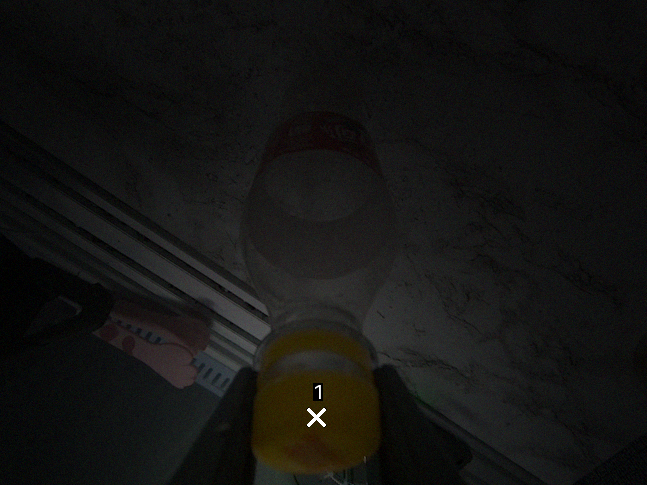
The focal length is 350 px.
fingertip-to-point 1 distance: 1.1 inches
